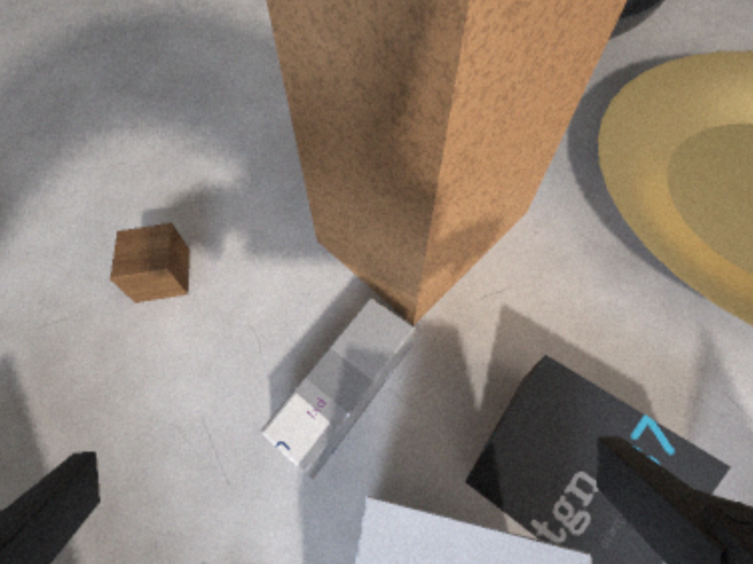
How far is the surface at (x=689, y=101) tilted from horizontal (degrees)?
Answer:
26
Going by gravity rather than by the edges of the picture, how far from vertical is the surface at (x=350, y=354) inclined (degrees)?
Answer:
90
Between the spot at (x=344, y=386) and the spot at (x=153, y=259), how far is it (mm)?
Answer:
112
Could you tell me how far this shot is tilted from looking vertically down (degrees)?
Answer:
27
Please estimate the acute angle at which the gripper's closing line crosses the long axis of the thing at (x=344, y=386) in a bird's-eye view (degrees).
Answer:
49
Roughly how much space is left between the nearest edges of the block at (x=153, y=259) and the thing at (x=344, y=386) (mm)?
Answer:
86
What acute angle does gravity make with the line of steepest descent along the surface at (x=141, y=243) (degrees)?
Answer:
90
